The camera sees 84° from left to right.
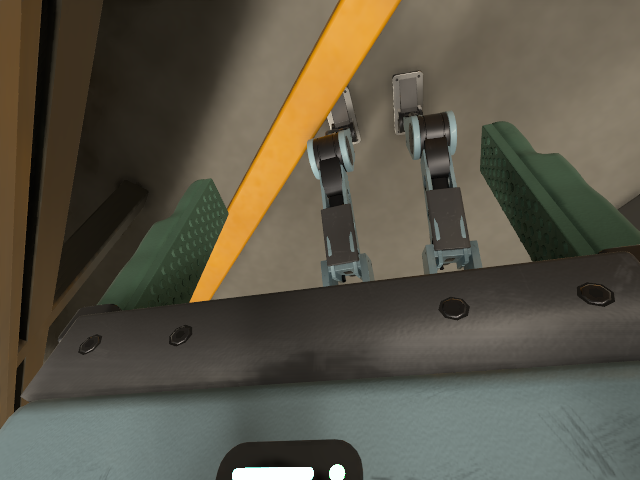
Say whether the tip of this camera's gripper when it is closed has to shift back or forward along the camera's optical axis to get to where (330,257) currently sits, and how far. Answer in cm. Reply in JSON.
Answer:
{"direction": "forward", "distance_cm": 55.8}

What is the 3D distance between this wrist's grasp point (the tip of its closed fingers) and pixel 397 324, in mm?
101

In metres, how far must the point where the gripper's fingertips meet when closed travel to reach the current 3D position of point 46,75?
0.524

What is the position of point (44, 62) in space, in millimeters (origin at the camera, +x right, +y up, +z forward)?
(-356, 230, 457)

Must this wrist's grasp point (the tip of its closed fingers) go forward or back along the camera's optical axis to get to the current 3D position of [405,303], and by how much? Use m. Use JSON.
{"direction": "back", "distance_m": 0.089}

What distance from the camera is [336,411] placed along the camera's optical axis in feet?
0.161

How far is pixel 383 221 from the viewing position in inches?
57.95

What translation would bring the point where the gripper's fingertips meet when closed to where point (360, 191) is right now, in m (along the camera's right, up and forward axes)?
(0.150, 0.162, 1.236)

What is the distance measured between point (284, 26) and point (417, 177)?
0.679m

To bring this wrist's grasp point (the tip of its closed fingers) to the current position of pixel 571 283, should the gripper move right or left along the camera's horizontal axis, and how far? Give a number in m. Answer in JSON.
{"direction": "right", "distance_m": 0.031}

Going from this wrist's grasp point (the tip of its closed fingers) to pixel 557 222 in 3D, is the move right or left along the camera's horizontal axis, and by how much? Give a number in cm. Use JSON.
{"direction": "right", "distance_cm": 4.8}

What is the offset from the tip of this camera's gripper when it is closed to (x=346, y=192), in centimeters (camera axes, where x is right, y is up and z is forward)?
(4.7, 7.2, 59.7)

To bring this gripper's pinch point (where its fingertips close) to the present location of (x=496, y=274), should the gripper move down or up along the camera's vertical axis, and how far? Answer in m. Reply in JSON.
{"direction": "down", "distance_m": 0.034}

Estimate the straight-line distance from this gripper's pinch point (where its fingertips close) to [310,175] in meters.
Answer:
1.226

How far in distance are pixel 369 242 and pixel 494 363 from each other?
151.2cm

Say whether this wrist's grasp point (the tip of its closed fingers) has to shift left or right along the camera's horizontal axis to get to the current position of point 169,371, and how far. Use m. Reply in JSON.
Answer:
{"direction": "left", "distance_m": 0.035}

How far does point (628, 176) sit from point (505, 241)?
1.510ft

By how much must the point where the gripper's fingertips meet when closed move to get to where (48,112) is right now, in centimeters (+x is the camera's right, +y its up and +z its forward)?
(-39.4, 15.3, 35.2)

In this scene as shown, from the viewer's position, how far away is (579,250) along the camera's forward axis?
0.078 m

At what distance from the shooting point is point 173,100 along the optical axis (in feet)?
3.949
